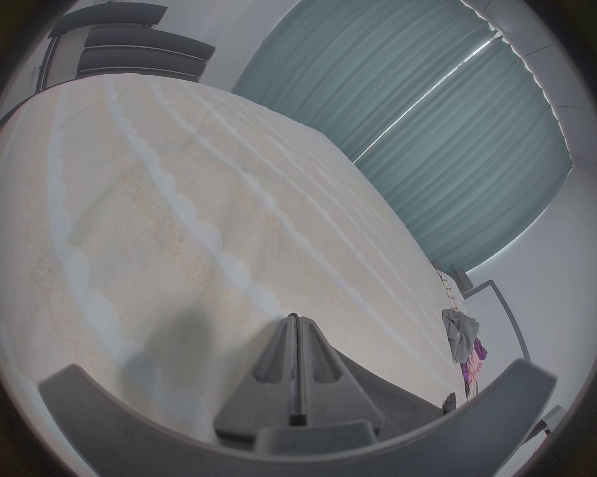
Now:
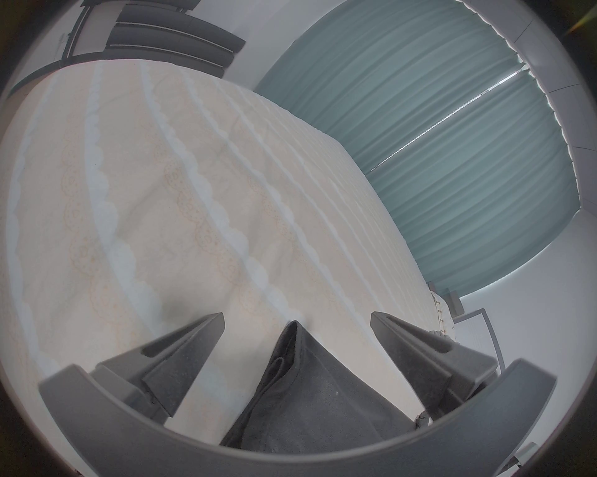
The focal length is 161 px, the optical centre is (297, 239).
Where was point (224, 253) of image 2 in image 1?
[192, 250]
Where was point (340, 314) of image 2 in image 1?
[346, 307]
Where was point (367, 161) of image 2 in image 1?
[355, 147]
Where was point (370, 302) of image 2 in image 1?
[377, 288]
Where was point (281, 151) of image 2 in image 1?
[258, 141]
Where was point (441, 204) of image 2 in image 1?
[434, 181]
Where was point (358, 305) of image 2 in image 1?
[365, 294]
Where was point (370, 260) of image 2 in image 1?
[371, 244]
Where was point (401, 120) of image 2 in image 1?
[382, 103]
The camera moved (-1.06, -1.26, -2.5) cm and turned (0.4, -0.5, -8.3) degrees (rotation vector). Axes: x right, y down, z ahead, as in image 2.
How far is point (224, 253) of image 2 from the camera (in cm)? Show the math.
In image 1: (192, 250)
Lens distortion: too large to triangulate
Depth ≈ 11.5 cm
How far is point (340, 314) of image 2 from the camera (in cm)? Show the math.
In image 1: (346, 307)
Lens distortion: too large to triangulate
Depth ≈ 17.5 cm
